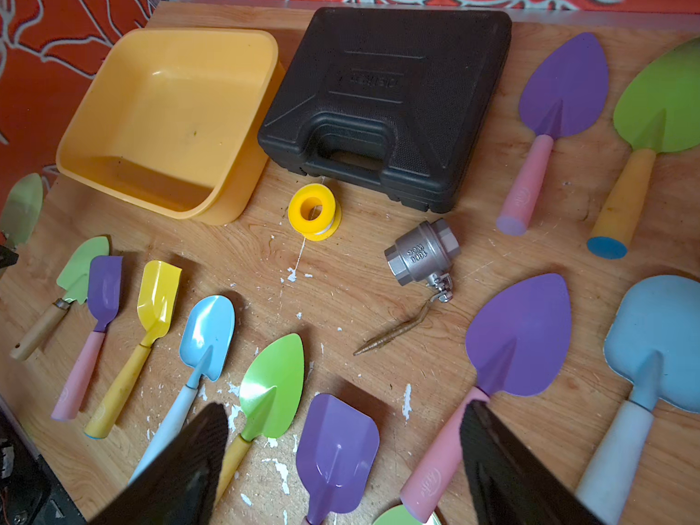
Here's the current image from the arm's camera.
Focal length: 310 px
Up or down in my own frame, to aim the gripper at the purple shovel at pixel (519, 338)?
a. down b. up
a. down

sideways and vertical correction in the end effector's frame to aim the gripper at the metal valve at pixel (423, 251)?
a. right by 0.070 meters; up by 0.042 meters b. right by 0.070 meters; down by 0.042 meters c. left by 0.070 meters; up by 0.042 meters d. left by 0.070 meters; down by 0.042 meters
b. right by 0.070 meters; down by 0.042 meters

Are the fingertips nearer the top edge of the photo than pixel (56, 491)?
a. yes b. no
a. yes

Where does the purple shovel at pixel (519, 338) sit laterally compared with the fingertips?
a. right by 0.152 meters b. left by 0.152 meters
a. right by 0.152 meters

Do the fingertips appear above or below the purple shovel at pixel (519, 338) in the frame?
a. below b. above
a. below

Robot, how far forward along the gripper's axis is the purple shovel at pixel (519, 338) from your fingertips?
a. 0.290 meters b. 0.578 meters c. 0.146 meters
c. 0.146 meters

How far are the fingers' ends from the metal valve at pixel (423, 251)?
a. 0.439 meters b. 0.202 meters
b. 0.202 meters

